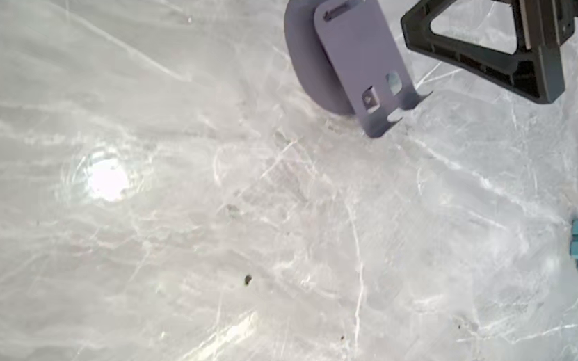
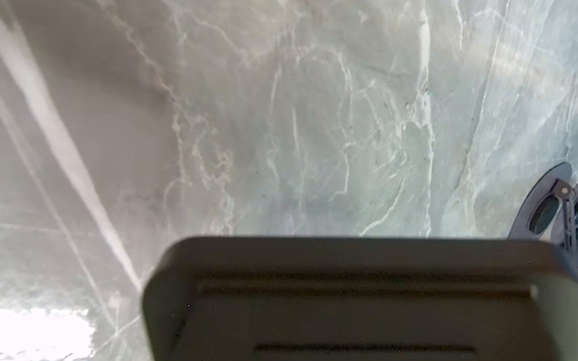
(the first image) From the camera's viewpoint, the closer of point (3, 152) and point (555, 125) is point (3, 152).
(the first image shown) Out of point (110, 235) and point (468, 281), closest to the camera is point (110, 235).
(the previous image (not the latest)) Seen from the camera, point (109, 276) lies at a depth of 22.7 centimeters.
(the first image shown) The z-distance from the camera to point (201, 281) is 24.7 centimeters.
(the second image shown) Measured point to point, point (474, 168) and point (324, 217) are 10.8 centimeters apart.
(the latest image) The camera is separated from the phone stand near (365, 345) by 6.5 centimeters.
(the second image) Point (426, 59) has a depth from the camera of 18.4 centimeters.
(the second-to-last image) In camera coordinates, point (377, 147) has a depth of 31.8 centimeters.
